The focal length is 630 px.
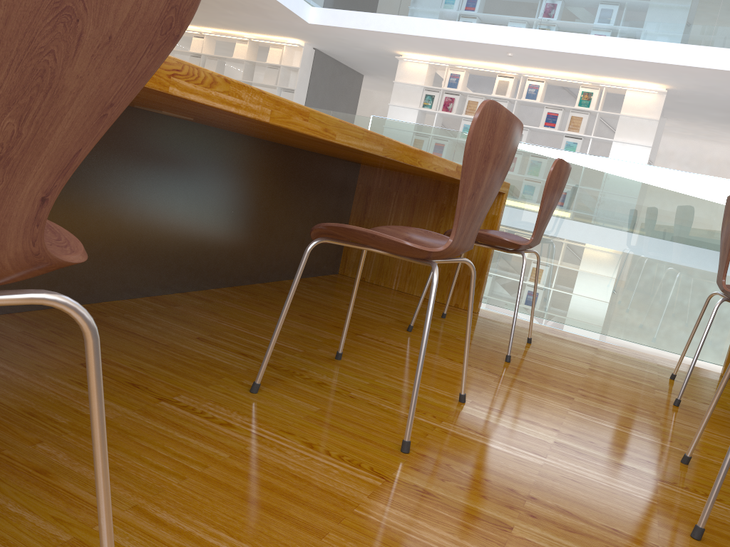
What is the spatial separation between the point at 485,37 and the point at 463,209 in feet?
22.8

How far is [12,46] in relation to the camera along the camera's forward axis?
380mm

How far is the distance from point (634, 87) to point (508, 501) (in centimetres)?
793

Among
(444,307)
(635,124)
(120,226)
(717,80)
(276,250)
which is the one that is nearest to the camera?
(120,226)

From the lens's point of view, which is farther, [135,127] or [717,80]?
[717,80]

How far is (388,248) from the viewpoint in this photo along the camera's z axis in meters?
1.27

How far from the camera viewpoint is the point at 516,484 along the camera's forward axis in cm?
119

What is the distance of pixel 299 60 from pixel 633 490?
9.98m

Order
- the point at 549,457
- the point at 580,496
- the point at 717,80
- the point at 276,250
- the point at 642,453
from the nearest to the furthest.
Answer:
the point at 580,496
the point at 549,457
the point at 642,453
the point at 276,250
the point at 717,80

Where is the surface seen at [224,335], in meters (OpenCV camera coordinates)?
(-0.39, 0.17, 1.74)

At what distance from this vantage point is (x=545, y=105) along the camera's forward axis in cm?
855

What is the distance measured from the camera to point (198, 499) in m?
0.92

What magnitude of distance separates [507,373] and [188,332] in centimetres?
97

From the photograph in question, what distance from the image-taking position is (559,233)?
2.87 metres

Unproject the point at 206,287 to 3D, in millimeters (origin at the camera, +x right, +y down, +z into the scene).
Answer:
(-558, 49, 2225)

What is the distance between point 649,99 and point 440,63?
279cm

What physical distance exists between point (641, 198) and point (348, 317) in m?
1.68

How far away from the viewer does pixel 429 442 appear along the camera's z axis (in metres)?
1.30

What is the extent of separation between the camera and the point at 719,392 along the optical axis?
1.43 metres

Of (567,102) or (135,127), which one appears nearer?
(135,127)

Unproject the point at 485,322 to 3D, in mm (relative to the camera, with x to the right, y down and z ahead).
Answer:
(521, 211, 2728)

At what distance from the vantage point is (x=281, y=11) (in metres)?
8.28

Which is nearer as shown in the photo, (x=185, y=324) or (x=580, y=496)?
(x=580, y=496)
